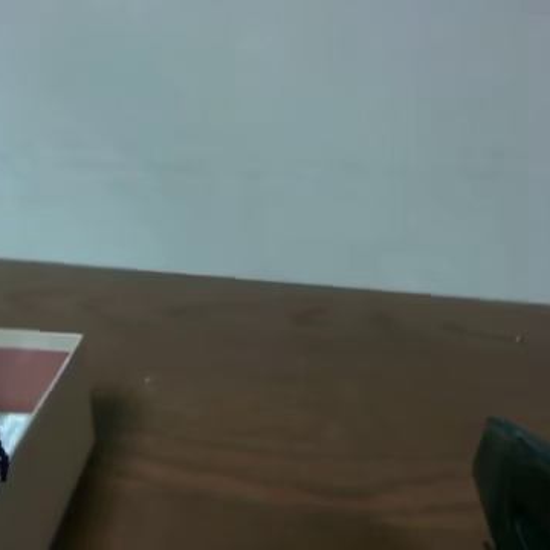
Measure the sideways offset of the container @ (52,436) from the jaws.

Left by 10.4cm.

find the forward offset of the container @ (52,436) from the fingertips along the gripper's pointing direction

Approximately 14.8cm.

